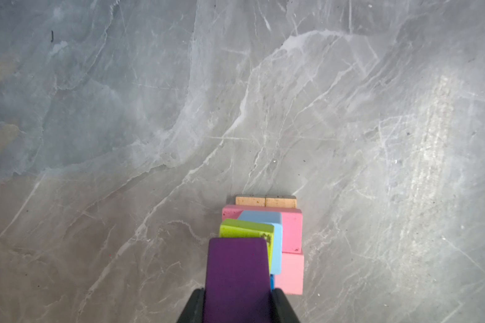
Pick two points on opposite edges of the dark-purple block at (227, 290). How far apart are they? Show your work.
Actual size ≈ 2.8 cm
Edge pixels: (205, 290), (270, 291)
Size in the image = √((270 - 205)² + (291 - 290)²) = 65 px
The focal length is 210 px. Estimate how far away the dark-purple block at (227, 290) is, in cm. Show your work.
Depth = focal length · actual size / size in the image = 210 · 2.8 / 65 = 9.0 cm
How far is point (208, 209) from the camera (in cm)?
19.6
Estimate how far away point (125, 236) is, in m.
0.216
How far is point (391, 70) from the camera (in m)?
0.157
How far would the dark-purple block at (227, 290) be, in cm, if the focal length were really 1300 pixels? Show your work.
Depth = focal length · actual size / size in the image = 1300 · 2.8 / 65 = 56.0 cm
